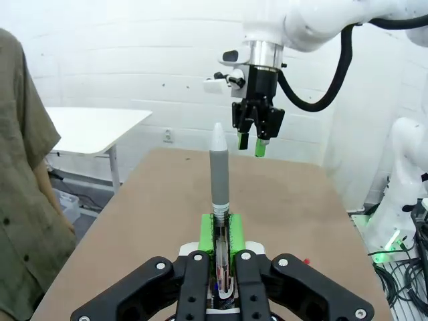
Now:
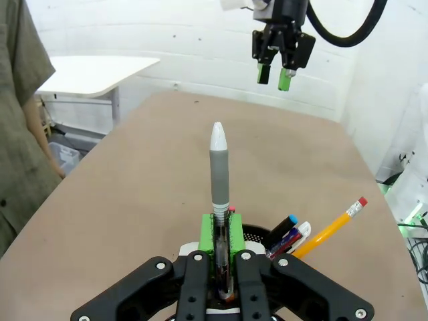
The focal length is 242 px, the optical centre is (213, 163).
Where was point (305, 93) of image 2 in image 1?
[291, 130]
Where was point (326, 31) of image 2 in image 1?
[297, 97]
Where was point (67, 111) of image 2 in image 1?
[64, 157]
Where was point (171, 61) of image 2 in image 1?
[162, 109]
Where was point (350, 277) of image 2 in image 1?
hidden
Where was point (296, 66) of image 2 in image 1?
[268, 137]
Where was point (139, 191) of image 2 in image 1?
[147, 249]
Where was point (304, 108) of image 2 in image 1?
[291, 144]
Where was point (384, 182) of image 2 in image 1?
[366, 213]
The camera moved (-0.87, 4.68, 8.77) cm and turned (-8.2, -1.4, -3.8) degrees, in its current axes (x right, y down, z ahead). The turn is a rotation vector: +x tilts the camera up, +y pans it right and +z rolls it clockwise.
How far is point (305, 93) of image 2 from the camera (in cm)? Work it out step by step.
Same point in image 1: (291, 130)
Lens distortion: too large to triangulate
Depth by eye ≈ 150.4 cm
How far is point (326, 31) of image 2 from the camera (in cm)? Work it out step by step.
Same point in image 1: (297, 97)
Lens distortion: too large to triangulate
Depth by eye ≈ 36.1 cm
